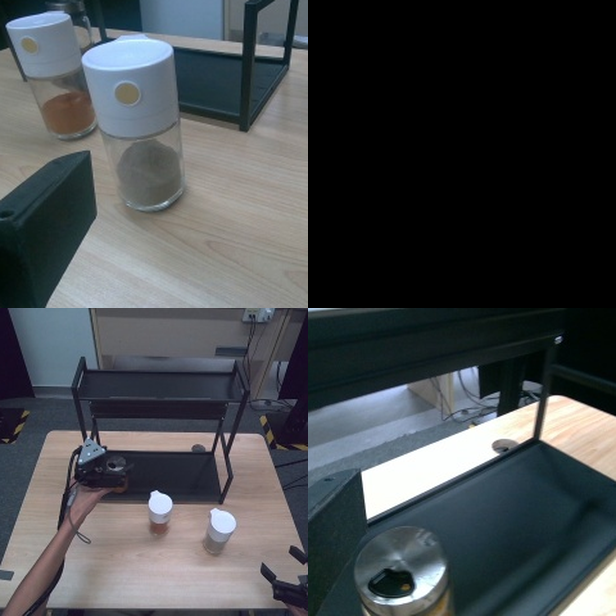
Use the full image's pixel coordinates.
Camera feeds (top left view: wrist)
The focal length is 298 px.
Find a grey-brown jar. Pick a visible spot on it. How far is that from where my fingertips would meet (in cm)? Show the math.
Where the fingertips would meet: pixel (219, 166), depth ≈ 11.2 cm
Grey-brown jar: pixel (140, 126), depth ≈ 20.6 cm
Forward = object depth - fingertip depth = 20.6 - 11.2 = 9.4 cm
Right of the fingertips ≈ -4.7 cm
Down from the fingertips ≈ -2.1 cm
Distance = sqrt(forward^2 + right^2 + down^2) = sqrt(9.4^2 + (-4.7)^2 + (-2.1)^2) = 10.7 cm
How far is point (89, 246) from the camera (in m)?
0.236
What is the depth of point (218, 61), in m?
0.532
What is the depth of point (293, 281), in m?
0.206
